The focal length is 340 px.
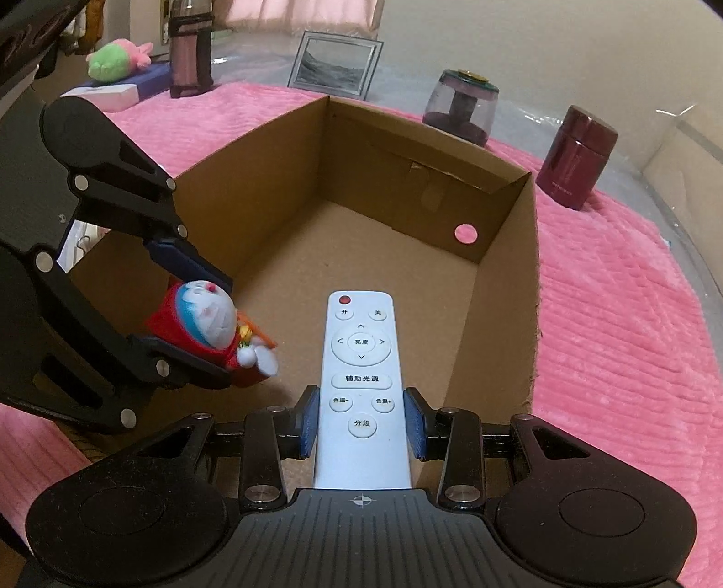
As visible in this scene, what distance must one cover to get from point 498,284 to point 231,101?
672 mm

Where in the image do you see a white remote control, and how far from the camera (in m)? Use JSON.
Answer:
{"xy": [361, 363], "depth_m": 0.152}

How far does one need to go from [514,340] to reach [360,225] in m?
0.244

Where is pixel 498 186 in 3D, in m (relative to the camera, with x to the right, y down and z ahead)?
(0.129, -0.103, 0.298)

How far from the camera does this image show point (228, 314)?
156 mm

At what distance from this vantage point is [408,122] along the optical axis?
0.953ft

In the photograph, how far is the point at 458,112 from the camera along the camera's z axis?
53.0 centimetres

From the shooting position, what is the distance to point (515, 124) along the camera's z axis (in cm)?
89.7

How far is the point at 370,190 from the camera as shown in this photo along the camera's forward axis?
14.18 inches

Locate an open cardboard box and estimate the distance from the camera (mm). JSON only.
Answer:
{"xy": [509, 290], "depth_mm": 224}

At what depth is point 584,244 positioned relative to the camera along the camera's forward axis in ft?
1.533

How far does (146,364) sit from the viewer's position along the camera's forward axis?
0.354 ft

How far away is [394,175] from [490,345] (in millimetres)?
204

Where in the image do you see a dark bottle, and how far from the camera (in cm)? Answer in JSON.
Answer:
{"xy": [189, 52], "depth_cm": 60.2}

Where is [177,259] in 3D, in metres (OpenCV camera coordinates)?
(-0.090, -0.018, 0.151)

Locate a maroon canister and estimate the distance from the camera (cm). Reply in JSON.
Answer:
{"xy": [577, 157], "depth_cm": 50.5}

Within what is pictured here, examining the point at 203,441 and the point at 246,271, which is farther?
the point at 246,271

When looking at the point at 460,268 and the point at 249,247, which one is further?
the point at 460,268

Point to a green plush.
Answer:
(118,59)

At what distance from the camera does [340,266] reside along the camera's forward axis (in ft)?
1.100

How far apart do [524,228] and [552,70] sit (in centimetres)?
123.5
